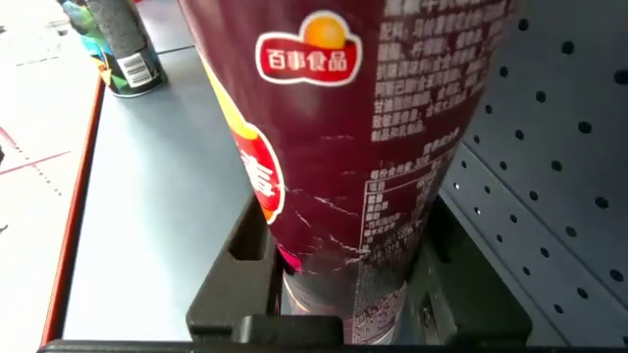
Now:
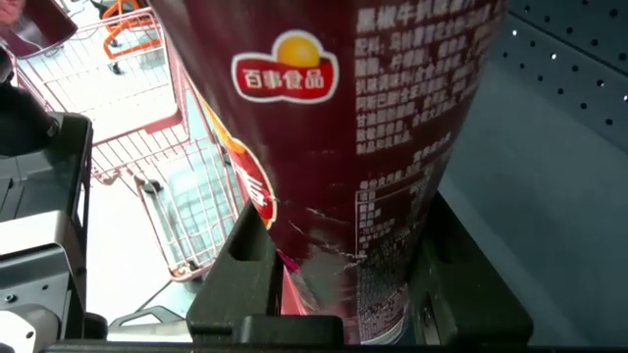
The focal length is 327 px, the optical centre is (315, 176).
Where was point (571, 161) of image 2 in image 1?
hidden
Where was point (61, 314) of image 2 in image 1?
out of view
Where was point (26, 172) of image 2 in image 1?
out of view
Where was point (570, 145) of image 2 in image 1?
hidden
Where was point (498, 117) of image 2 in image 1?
hidden
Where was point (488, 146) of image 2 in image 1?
hidden
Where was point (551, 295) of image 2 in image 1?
out of view
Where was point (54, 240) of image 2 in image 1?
out of view
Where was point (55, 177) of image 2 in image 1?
out of view
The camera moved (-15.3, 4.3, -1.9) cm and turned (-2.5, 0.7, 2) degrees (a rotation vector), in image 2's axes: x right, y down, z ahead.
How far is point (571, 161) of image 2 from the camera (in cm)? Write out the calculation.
In image 1: hidden, so can't triangulate
Depth: about 26.0 cm
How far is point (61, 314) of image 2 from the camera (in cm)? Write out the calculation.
In image 1: out of view, so can't triangulate
Depth: about 37.6 cm
